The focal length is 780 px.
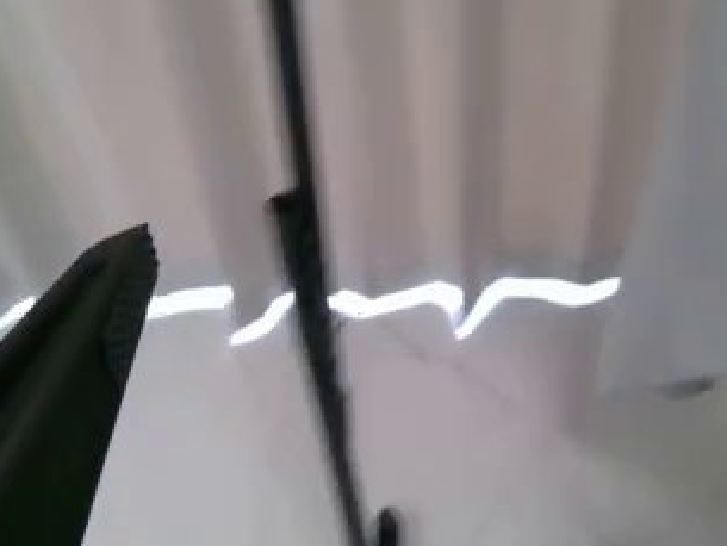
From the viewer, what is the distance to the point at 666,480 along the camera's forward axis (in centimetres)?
114.6

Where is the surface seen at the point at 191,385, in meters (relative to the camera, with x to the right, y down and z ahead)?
(-0.300, 0.199, 1.364)

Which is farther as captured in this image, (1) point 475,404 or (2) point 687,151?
(1) point 475,404

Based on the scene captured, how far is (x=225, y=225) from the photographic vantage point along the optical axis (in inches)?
52.95

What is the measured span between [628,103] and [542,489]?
23.92 inches

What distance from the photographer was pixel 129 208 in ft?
4.35

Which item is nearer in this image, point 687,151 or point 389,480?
point 687,151

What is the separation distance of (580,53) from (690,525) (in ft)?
2.31

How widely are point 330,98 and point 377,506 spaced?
2.046 ft

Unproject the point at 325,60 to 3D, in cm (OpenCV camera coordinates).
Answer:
(-5.5, -31.3, 114.1)

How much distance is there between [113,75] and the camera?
1.16m

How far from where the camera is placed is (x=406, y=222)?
4.404ft

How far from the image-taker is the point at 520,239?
1.36 m

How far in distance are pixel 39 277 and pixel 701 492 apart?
1182 millimetres

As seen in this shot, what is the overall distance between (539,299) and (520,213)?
204mm

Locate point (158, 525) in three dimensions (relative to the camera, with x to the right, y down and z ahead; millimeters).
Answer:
(-307, 381, 1164)

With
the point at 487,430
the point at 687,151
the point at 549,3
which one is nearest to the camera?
the point at 687,151

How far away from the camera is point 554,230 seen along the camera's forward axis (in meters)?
1.34

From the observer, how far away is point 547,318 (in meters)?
1.41

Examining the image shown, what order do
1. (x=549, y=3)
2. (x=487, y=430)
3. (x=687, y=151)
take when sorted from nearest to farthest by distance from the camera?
1. (x=687, y=151)
2. (x=549, y=3)
3. (x=487, y=430)

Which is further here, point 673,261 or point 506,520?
point 506,520

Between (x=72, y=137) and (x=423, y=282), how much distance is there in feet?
2.14

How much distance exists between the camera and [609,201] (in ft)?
4.25
